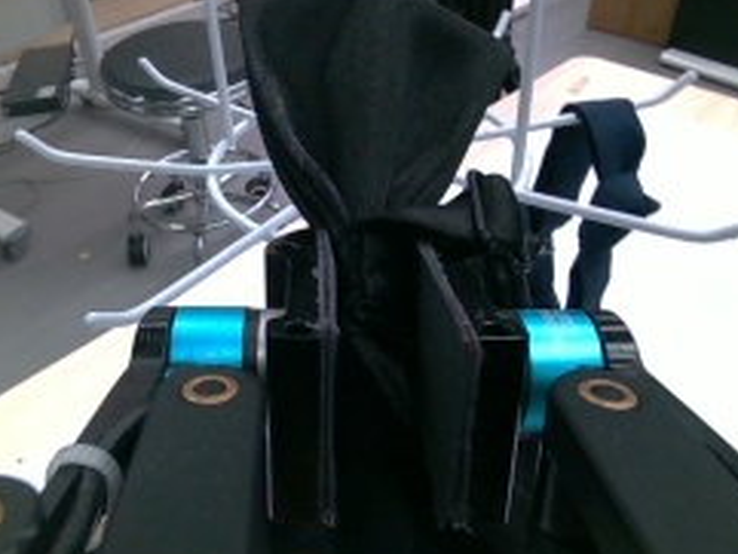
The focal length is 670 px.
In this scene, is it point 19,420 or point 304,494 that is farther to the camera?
point 19,420

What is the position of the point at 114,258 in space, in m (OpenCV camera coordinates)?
(-0.587, -0.042, 1.482)

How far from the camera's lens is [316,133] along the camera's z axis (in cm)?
8.5

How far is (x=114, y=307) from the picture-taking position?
1369 mm

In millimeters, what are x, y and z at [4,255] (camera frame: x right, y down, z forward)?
(-861, -50, 1489)

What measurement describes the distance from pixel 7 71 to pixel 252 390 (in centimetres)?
258.6

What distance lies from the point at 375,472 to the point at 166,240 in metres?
1.529

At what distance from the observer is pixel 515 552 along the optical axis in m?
0.082

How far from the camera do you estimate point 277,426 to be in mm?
80

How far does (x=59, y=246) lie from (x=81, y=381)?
4.031 ft

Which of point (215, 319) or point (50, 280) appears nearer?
point (215, 319)

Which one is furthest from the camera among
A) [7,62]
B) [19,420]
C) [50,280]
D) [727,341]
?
[7,62]

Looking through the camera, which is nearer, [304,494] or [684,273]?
[304,494]

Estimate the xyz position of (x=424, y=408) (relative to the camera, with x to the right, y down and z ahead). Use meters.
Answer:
(0.007, 0.016, 0.084)

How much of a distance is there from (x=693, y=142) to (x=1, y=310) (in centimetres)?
132.4

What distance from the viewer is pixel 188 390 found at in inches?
2.72

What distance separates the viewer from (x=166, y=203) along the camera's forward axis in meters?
1.600

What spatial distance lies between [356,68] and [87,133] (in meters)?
2.029

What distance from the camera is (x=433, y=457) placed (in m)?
0.082

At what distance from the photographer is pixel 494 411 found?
7.9cm

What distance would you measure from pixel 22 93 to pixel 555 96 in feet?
6.126

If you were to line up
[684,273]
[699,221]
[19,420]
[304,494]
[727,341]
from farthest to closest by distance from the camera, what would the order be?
[699,221] > [684,273] > [727,341] > [19,420] > [304,494]

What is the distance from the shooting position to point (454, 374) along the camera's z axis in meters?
0.078
